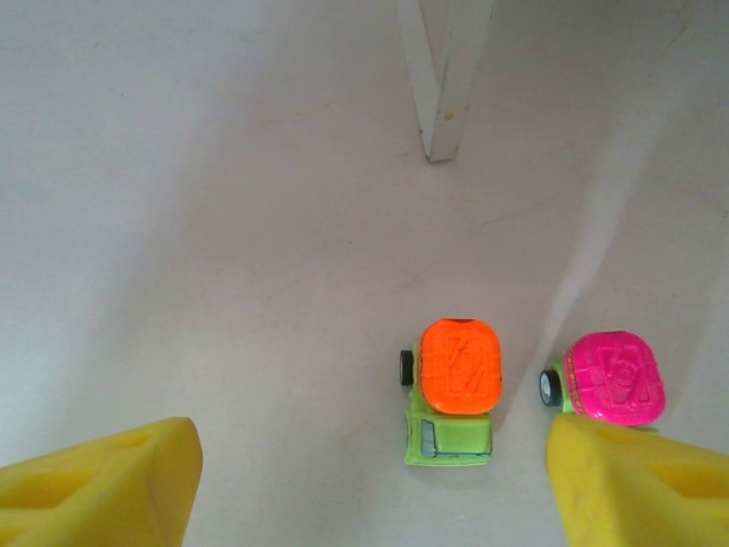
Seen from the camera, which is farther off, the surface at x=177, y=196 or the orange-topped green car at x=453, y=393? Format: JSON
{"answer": "surface at x=177, y=196"}
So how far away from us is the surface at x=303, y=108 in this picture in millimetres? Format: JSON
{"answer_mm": 200}
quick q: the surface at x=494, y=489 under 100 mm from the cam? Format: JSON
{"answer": false}
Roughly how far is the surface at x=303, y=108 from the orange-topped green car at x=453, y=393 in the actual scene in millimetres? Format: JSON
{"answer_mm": 139}
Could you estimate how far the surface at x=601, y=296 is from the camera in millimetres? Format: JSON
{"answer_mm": 175}
